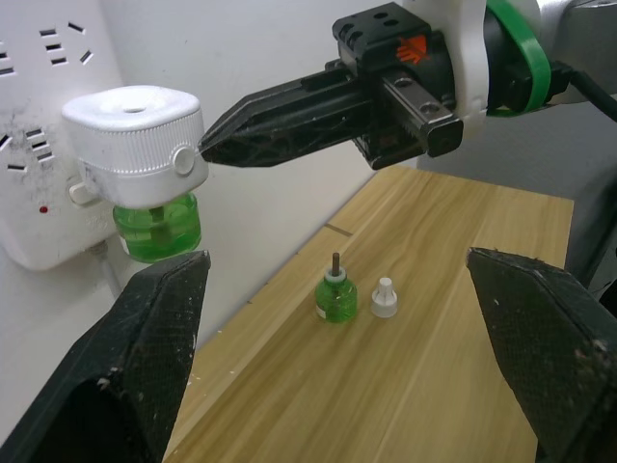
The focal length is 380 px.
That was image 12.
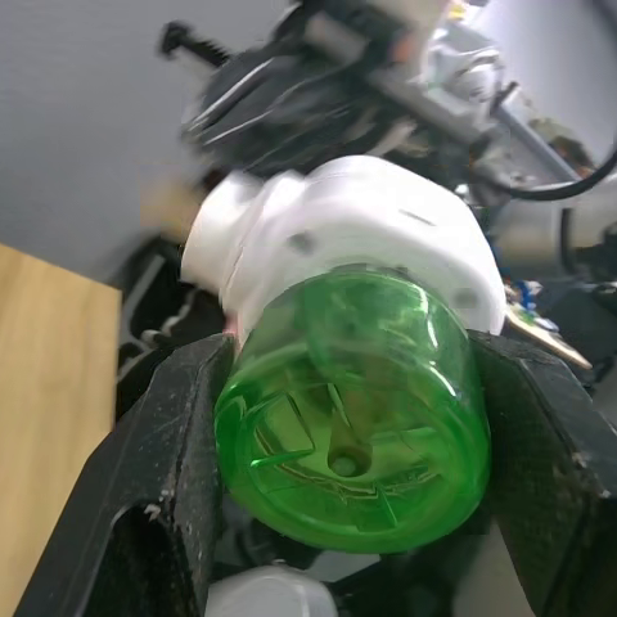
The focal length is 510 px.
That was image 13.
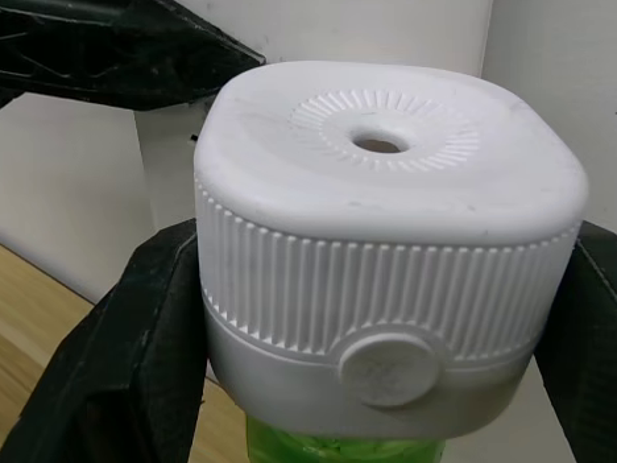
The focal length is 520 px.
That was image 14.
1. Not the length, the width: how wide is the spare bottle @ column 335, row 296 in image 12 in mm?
43
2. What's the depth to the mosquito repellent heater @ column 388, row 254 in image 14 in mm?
61
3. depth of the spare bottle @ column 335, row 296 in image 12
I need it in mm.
396
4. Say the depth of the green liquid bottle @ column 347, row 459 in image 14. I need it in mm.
86
